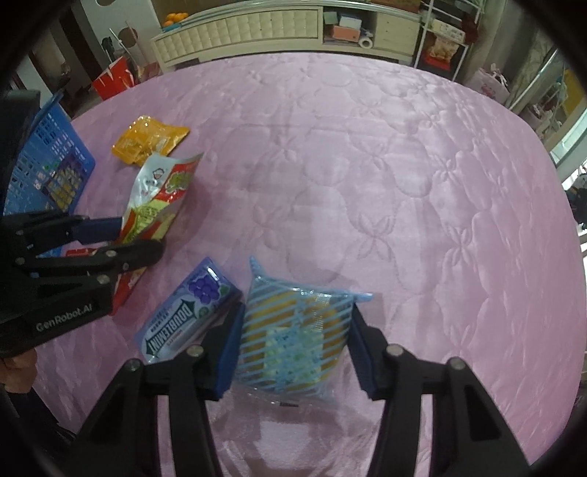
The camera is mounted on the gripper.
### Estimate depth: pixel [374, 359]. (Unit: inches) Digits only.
2.9

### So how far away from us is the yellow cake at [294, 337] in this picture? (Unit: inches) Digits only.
4.0

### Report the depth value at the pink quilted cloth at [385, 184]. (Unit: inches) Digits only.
6.0

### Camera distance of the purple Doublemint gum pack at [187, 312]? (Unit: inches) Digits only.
4.3

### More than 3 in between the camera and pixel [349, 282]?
Yes

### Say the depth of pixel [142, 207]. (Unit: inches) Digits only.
5.2

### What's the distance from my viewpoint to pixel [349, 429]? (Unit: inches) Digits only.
4.0

